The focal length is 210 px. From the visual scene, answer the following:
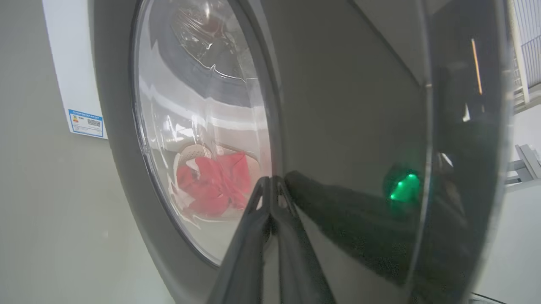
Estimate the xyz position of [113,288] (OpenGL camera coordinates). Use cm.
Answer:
(-41.4, -32.7, -51.2)

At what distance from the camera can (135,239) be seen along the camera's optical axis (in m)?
0.594

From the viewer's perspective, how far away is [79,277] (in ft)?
1.577

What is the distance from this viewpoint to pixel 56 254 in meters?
0.477

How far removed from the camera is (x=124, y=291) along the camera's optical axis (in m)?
0.521

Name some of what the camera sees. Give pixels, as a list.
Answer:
- washing machine door (347, 106)

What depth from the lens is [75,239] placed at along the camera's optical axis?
0.514 m

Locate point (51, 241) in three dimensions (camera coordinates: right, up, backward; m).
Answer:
(-0.556, -0.199, -0.483)

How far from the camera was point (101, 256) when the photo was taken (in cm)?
52.8

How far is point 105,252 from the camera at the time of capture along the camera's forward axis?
539 mm

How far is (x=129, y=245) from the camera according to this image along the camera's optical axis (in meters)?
0.579
